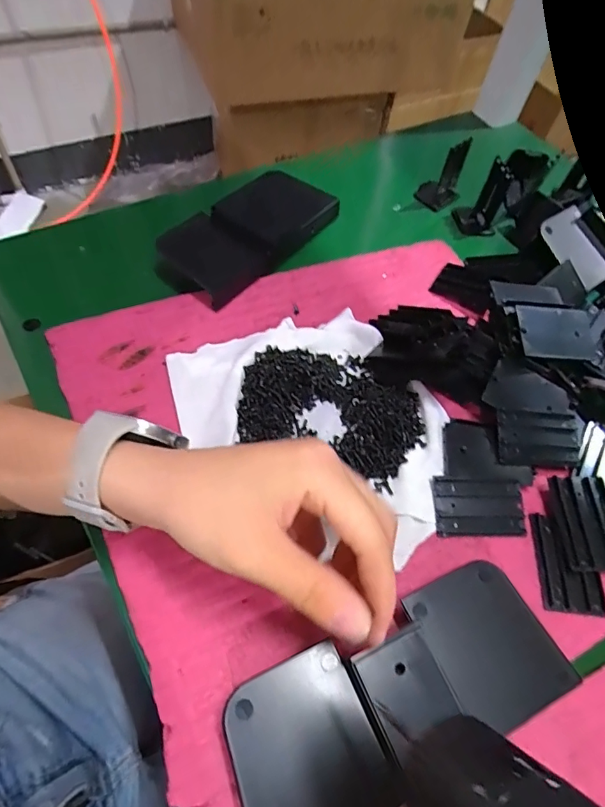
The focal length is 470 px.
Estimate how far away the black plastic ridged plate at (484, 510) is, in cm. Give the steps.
Edge pixels: (434, 506), (522, 506)
Real size ≈ 5.3 cm
Size in the image = 522 - 434 = 88 px
Depth = focal length × real size / size in the image = 470 × 5.3 / 88 = 28.3 cm
